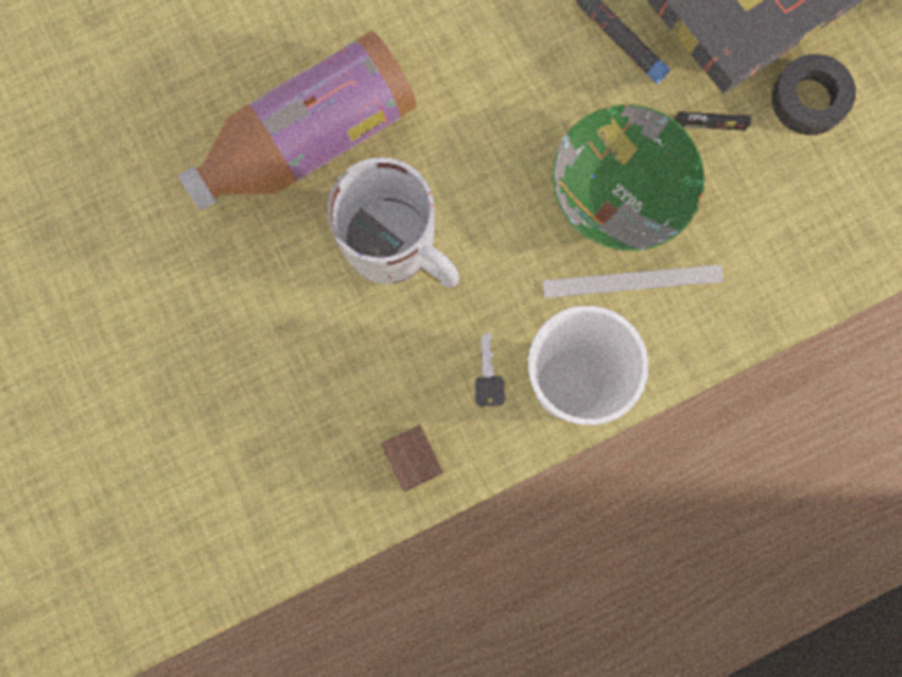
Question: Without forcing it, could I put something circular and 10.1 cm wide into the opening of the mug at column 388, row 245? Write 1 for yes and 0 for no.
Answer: 0

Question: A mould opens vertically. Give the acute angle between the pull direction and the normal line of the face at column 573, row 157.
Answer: About 47 deg

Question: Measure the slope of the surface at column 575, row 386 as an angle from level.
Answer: About 0 deg

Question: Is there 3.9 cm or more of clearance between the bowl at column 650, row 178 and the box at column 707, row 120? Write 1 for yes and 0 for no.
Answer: 0

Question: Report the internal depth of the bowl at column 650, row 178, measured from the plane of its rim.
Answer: About 3.3 cm

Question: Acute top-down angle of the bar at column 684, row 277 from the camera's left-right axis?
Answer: About 5 deg

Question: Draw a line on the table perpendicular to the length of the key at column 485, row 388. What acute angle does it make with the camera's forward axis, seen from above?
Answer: About 88 deg

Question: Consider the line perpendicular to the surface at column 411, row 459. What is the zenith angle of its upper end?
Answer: About 0 deg

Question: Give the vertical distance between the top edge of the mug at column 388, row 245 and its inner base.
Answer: About 8.4 cm

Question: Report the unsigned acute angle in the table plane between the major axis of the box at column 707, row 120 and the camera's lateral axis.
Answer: About 3 deg

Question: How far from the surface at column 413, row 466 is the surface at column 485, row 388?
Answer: About 8.8 cm

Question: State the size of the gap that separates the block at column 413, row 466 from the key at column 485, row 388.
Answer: About 4.4 cm

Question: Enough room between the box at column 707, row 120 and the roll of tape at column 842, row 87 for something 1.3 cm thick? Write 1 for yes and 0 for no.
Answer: 1

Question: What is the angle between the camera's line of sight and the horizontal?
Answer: About 81 deg

